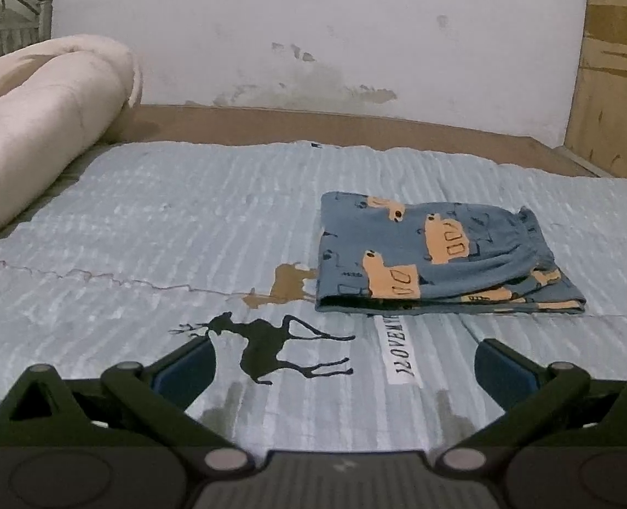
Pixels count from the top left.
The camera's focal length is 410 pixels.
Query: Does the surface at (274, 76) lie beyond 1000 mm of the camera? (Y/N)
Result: Y
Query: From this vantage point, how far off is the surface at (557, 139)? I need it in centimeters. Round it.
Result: Roughly 142 cm from the viewpoint.
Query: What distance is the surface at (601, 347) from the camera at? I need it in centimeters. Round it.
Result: 25 cm.
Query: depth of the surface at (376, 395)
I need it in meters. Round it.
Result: The depth is 0.21 m.
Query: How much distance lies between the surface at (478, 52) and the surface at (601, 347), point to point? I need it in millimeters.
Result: The distance is about 1402 mm.
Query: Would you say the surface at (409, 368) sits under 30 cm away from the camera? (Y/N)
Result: Y
